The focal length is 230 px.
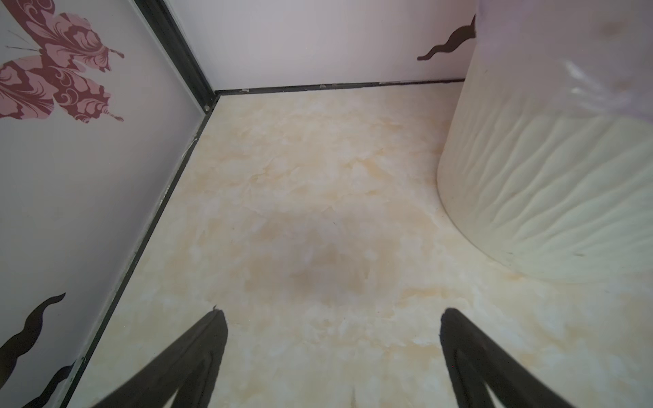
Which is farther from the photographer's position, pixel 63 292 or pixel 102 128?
pixel 102 128

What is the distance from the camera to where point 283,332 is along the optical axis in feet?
0.797

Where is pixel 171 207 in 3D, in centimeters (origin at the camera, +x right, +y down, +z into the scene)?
(-24.0, 1.9, 34.3)

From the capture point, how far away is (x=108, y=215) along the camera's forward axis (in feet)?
1.081

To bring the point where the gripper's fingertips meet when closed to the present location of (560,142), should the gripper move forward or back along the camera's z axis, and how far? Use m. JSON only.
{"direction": "forward", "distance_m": 0.042}

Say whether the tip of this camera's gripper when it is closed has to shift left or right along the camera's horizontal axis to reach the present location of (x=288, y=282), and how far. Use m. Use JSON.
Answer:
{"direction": "left", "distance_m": 0.049}

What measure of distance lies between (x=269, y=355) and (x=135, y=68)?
44.8 cm

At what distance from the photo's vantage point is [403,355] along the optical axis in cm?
22.2

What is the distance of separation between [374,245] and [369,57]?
0.350 meters

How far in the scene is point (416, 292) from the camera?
24.9 cm

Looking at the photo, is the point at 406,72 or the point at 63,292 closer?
the point at 63,292

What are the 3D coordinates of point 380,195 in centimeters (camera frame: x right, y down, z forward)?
(6.9, 0.2, 31.8)

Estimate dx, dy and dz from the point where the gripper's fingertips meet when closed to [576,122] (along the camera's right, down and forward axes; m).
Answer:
(0.134, -0.087, 0.030)

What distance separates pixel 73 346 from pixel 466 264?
0.492 meters

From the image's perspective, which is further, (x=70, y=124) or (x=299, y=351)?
(x=70, y=124)

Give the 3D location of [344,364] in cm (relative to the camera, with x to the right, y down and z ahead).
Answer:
(1.3, 15.6, 22.4)

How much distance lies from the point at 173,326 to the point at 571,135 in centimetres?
37.9

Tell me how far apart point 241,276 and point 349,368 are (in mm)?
154

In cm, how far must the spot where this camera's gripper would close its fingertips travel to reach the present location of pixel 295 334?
17.5

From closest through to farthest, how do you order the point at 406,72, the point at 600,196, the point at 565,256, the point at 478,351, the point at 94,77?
the point at 478,351
the point at 600,196
the point at 565,256
the point at 94,77
the point at 406,72

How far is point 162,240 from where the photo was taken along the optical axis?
12.43 inches

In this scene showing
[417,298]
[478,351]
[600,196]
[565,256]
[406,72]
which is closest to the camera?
[478,351]

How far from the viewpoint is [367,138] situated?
37.8 cm

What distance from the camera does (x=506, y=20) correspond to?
0.136m

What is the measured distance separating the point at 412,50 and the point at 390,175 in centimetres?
25.8

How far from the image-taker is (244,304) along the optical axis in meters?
0.262

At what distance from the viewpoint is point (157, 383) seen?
6.2 cm
